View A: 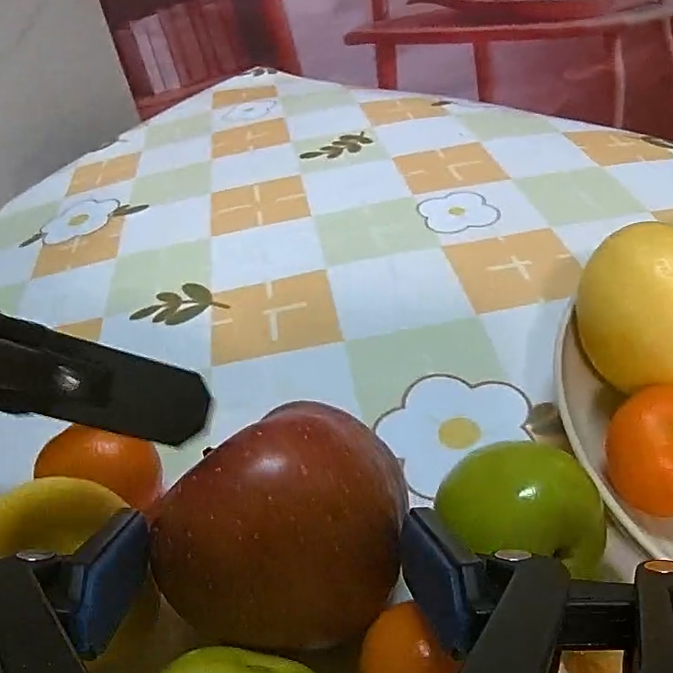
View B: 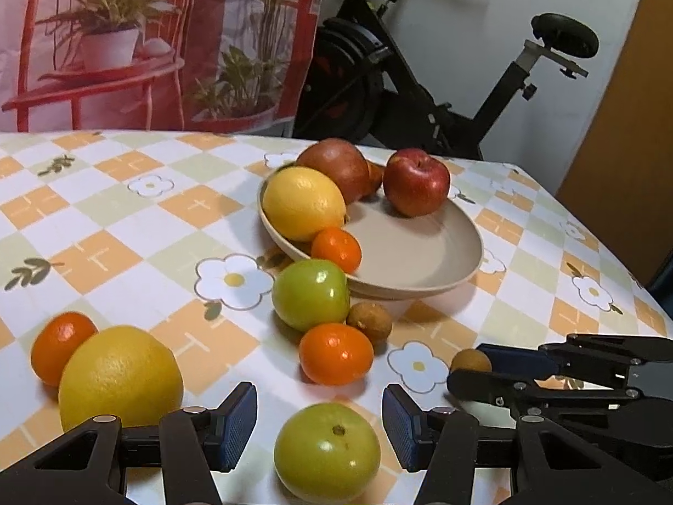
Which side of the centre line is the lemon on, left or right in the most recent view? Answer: left
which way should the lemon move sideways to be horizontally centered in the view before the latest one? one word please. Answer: left
